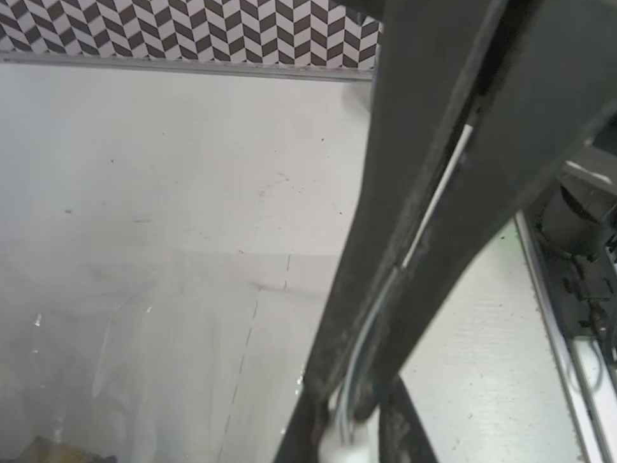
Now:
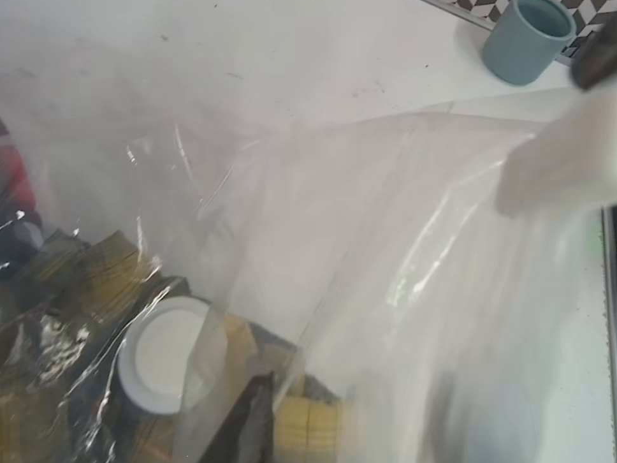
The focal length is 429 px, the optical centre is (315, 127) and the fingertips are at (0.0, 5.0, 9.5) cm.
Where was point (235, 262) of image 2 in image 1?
[151, 420]
